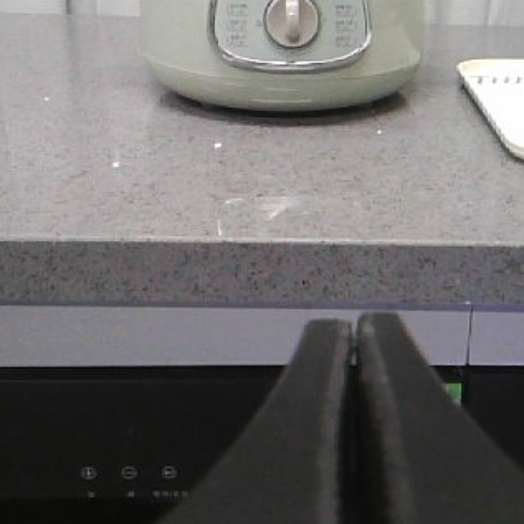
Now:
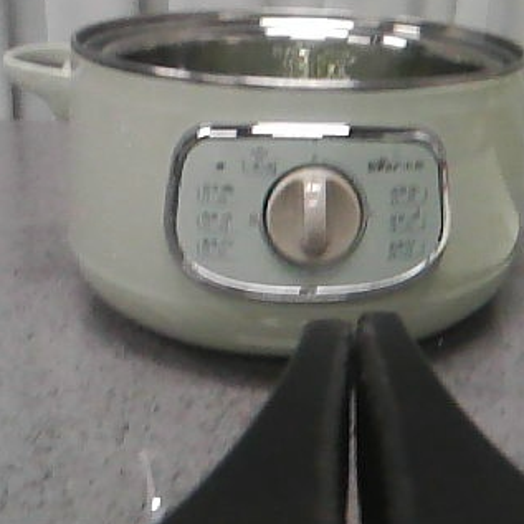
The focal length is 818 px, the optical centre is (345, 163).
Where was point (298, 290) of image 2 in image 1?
[285, 63]
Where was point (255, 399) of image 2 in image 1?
[263, 129]
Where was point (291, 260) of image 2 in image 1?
[280, 45]
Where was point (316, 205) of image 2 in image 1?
[293, 14]
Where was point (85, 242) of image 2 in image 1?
[158, 49]
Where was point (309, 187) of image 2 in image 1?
[289, 4]
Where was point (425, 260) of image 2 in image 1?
[357, 48]
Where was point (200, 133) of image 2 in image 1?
out of view
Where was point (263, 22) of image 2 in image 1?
out of view
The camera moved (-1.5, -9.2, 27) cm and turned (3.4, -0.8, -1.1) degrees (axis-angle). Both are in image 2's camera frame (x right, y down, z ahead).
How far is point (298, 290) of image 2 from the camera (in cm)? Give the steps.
In image 1: (285, 63)
Lens distortion: small
Corrected for the turn = (285, 63) rotated by (-3.4, 0.8, 1.1) degrees = (298, 111)
Parallax in y = 111 − 290 = -179 px
Pixels from centre = 111 − 163 = -52 px
Depth = (focal length × move down − pixels from centre × move ahead) / parallax = (818 × (-9.2) − (-52) × 27) / (-179) = (-7525.6 − (-1404)) / (-179) = -6121.6 / (-179) = 34.2 cm
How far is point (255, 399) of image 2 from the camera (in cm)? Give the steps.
In image 1: (263, 129)
Lens distortion: small
Corrected for the turn = (263, 129) rotated by (-3.4, 0.8, 1.1) degrees = (275, 176)
Parallax in y = 176 − 399 = -223 px
Pixels from centre = 176 − 163 = 13 px
Depth = (focal length × move down − pixels from centre × move ahead) / parallax = (818 × (-9.2) − 13 × 27) / (-223) = (-7525.6 − 351) / (-223) = -7876.6 / (-223) = 35.3 cm
